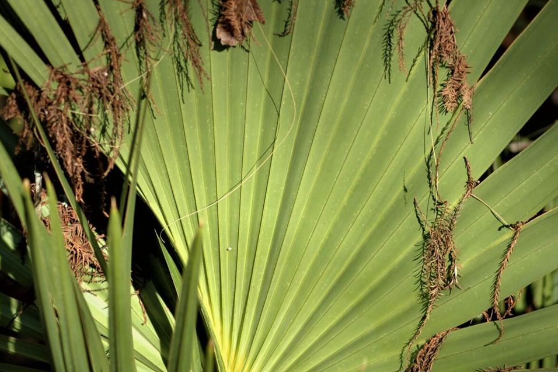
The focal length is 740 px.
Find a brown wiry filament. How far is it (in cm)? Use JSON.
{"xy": [498, 284], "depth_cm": 54.8}
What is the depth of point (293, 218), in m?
0.57
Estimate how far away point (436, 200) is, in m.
0.55
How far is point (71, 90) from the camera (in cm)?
53.3
